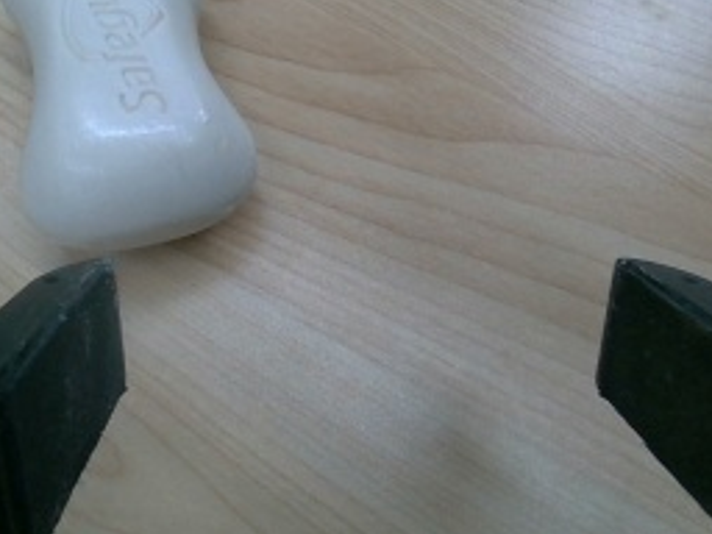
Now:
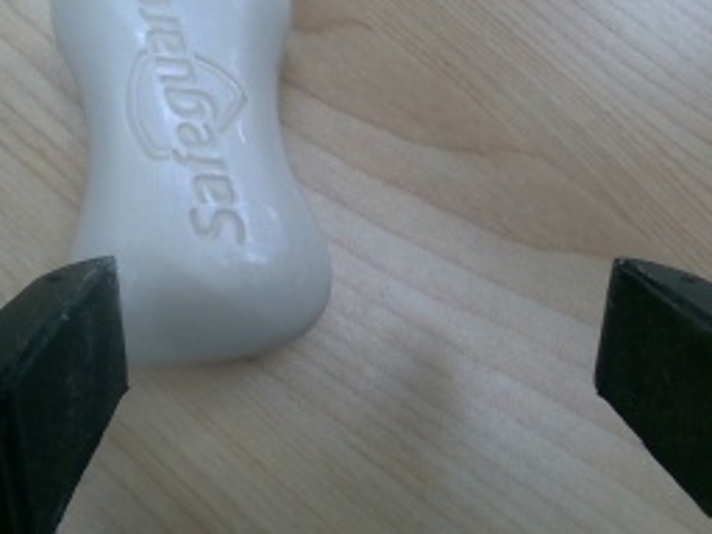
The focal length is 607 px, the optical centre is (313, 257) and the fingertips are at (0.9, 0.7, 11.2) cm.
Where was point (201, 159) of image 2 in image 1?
[126, 57]
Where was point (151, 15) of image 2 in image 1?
out of view
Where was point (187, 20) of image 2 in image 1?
out of view
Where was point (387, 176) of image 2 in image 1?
[307, 99]
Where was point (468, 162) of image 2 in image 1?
[378, 81]
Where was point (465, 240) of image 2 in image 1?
[384, 141]
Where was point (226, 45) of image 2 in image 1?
out of view
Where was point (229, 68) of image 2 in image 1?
out of view
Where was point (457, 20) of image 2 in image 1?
out of view
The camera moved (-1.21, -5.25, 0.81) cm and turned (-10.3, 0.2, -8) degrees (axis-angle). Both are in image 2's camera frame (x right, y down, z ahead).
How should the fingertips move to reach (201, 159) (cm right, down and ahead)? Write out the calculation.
Same point in image 1: (126, 57)
Lens distortion: small
With the camera's turn undone = (126, 57) rotated by (10.3, -0.2, 8) degrees = (148, -100)
Disparity in y = -100 − 159 = -259 px
Pixels from centre = -100 − 257 = -357 px
Depth = (focal length × move down − pixels from centre × move ahead) ÷ disparity = (607 × (-5.25) − (-357) × 0.81) ÷ (-259) = (-3186.75 − (-289.17)) ÷ (-259) = -2897.58 ÷ (-259) = 11.2 cm
Right of the camera = (x − centre x) × depth ÷ focal length = (201 − 313) × 11.2 ÷ 607 = -2.1 cm
Down from the camera = (y − centre y) × depth ÷ focal length = (159 − 257) × 11.2 ÷ 607 = -1.8 cm
From the fingertips = (right, down, depth) − fingertips = (-2.1, -1.8, 11.2) − (0.9, 0.7, 11.2) = (-3.0, -2.5, 0.0) cm
Is that point where the fingertips would close? no
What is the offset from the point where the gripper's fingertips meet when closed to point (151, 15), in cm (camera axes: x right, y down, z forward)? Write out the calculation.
Same point in image 1: out of view, so can't triangulate
Estimated depth ≈ 11.8 cm
Right of the camera = (x − centre x) × depth ÷ focal length = (151 − 313) × 11.8 ÷ 607 = -3.1 cm
Down from the camera = (y − centre y) × depth ÷ focal length = (15 − 257) × 11.8 ÷ 607 = -4.7 cm
From the fingertips = (right, down, depth) − fingertips = (-3.1, -4.7, 11.8) − (0.9, 0.7, 11.2) = (-4.0, -5.4, 0.6) cm
Is that point where the fingertips would close? no
